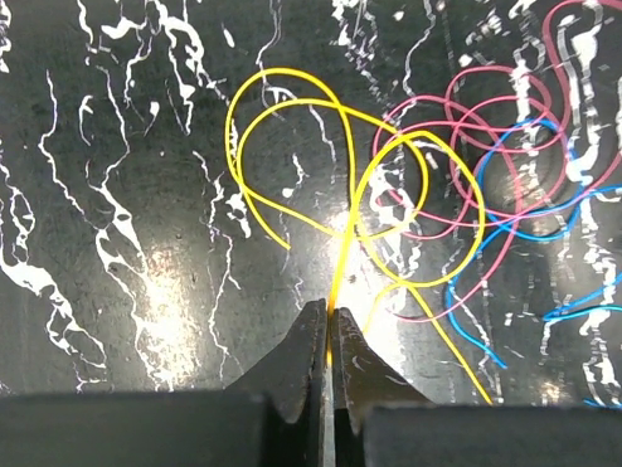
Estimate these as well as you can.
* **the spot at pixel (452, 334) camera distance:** 0.31 m
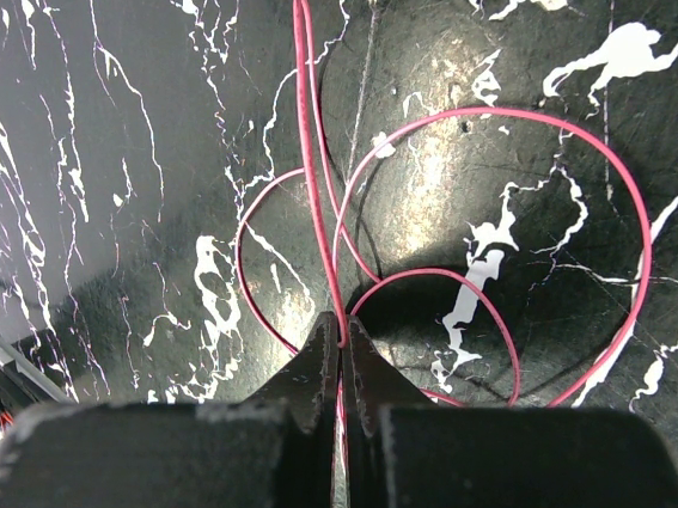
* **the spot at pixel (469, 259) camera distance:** 0.12 m
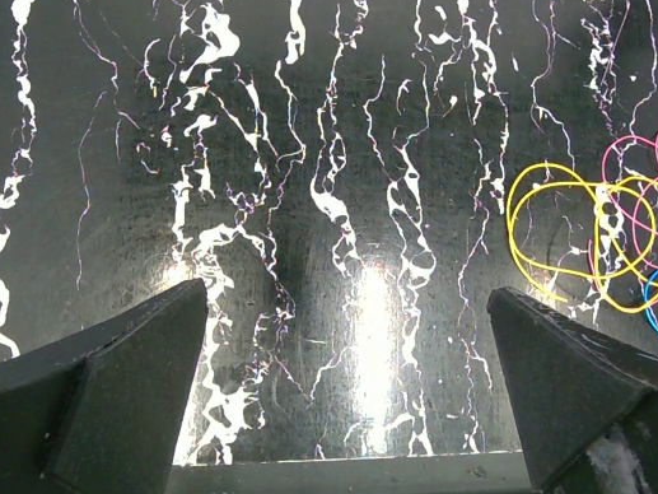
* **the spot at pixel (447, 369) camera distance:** 0.35 m
